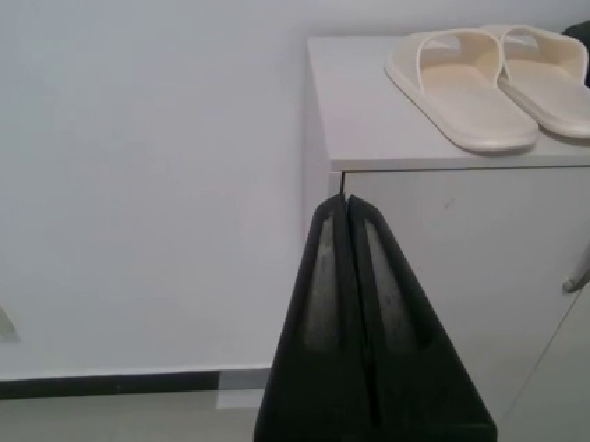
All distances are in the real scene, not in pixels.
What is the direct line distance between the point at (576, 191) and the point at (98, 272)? 65.1 centimetres
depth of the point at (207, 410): 89.6 centimetres
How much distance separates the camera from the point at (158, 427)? 87.3 centimetres
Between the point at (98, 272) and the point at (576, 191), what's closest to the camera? The point at (576, 191)
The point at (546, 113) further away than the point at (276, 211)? No
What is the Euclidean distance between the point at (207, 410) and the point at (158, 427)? 9.5 centimetres
